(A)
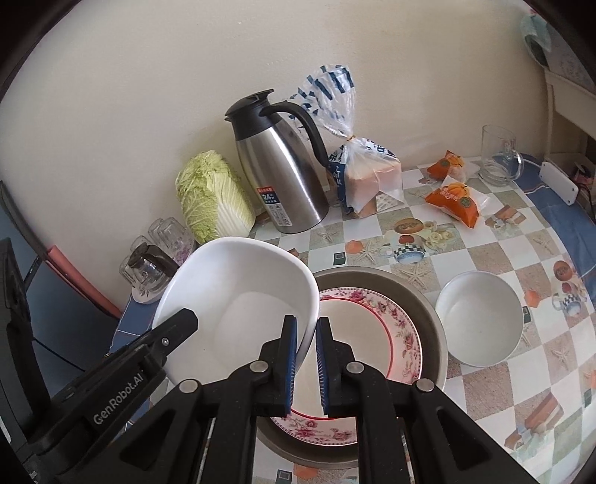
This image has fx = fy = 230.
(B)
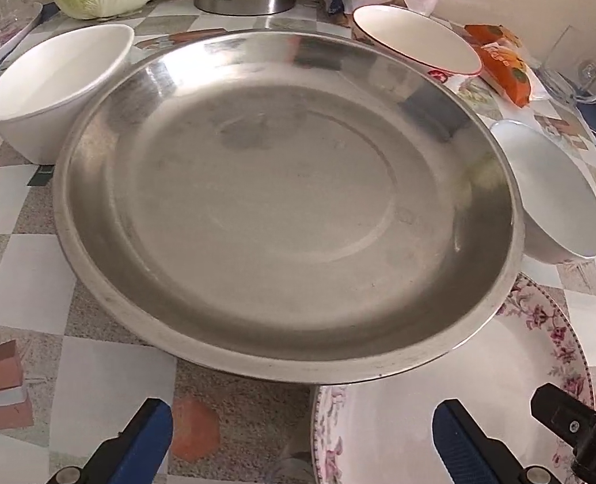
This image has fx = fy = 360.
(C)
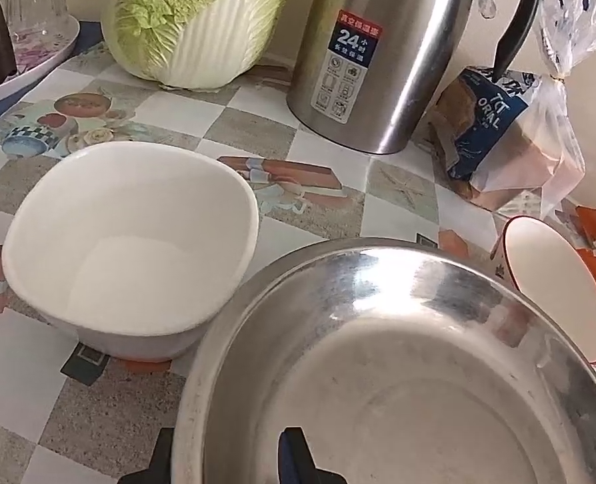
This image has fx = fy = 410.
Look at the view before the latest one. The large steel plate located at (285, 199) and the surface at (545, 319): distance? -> Best guess: 16.9 centimetres.
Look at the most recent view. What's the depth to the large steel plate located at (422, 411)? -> The depth is 16.3 centimetres.
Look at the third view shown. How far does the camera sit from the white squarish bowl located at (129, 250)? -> Looks like 22.7 centimetres.
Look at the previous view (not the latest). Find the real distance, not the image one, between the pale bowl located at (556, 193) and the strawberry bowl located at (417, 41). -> 18.7 centimetres or so.
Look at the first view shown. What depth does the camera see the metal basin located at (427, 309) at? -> I'd estimate 20.6 centimetres.
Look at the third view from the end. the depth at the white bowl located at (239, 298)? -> It's roughly 17.7 centimetres from the lens.
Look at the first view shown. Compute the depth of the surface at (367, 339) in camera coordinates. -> The depth is 24.0 centimetres.
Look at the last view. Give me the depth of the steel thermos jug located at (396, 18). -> Maybe 27.2 centimetres.
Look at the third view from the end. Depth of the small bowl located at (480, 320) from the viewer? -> 20.9 centimetres, roughly.
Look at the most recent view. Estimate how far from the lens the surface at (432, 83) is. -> The surface at (432, 83) sits about 32.9 centimetres away.
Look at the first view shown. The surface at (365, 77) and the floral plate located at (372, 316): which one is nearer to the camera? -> Going with the floral plate located at (372, 316).
